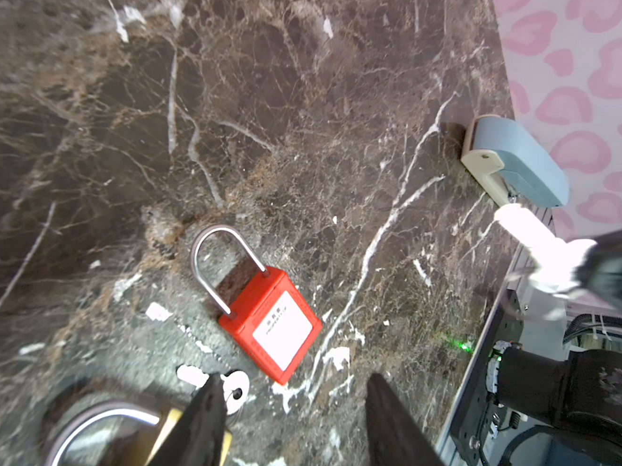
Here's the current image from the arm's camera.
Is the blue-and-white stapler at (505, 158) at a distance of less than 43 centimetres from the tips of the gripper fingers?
yes

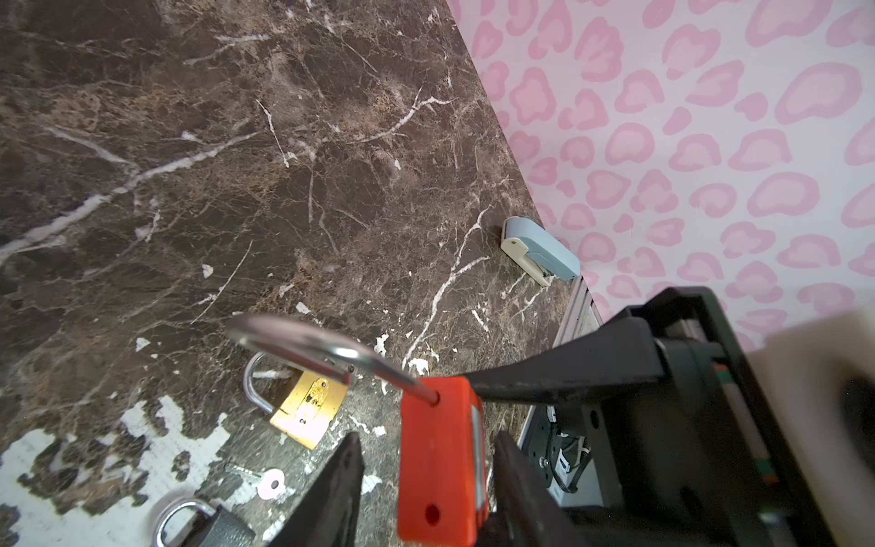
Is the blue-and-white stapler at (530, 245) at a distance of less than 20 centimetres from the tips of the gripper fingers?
no

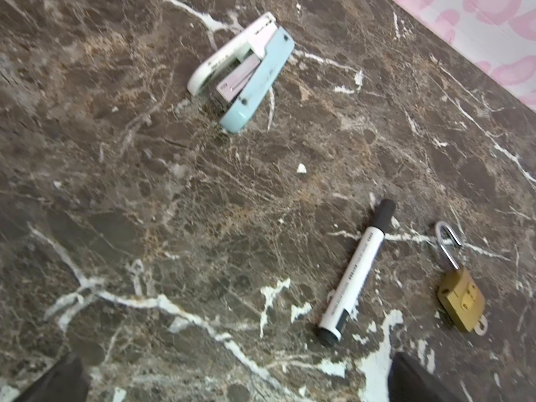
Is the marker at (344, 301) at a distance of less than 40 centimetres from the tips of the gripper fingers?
yes

